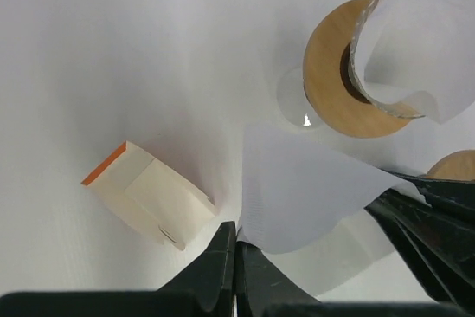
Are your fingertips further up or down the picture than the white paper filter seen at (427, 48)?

In the picture, the fingertips appear further down.

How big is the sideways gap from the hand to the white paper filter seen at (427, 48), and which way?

Should be 150 mm right.

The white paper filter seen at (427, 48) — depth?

About 262 mm.

